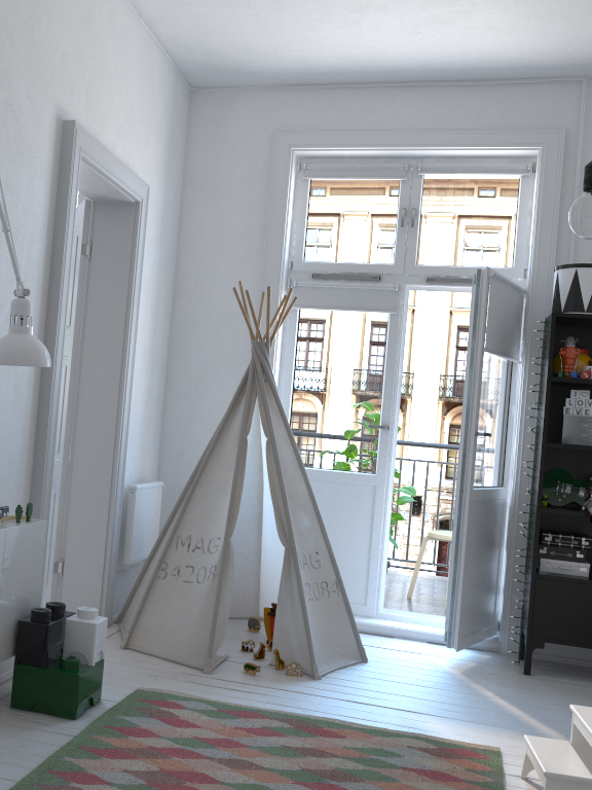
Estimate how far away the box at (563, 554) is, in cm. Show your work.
Endpoints: (538, 549), (588, 553)
Physical size ≈ 24.2 cm
Size in the image = sqrt((588 - 538)^2 + (553 - 549)^2) = 50 px
Focal length ≈ 910 px
Depth = focal length * physical size / size in the image = 910 * 24.2 / 50 = 440.4 cm
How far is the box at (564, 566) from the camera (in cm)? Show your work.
Endpoints: (539, 565), (589, 570)
Physical size ≈ 23.8 cm
Size in the image = sqrt((589 - 539)^2 + (570 - 565)^2) = 50 px
Depth = focal length * physical size / size in the image = 910 * 23.8 / 50 = 433.2 cm
